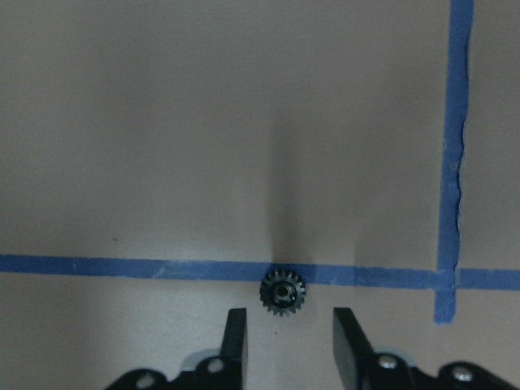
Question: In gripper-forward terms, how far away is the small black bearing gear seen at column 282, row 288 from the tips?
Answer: 2.5 centimeters.

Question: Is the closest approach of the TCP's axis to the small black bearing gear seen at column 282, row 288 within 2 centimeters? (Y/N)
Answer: Y.

